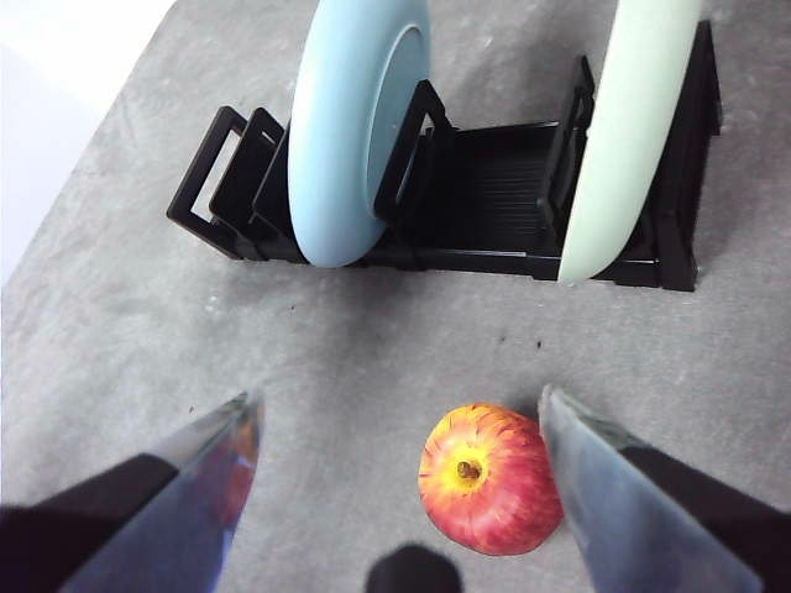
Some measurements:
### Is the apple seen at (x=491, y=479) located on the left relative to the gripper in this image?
No.

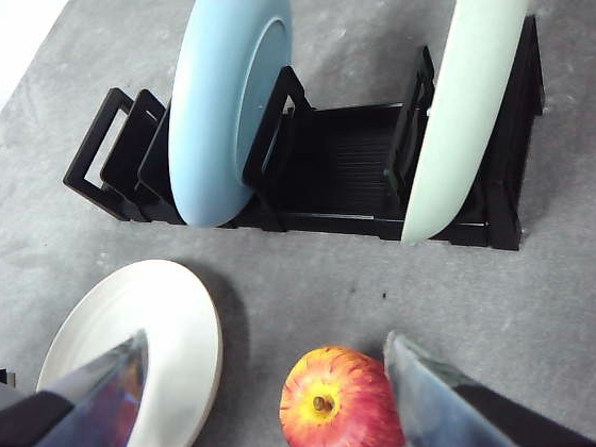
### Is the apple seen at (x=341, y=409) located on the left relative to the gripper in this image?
No.

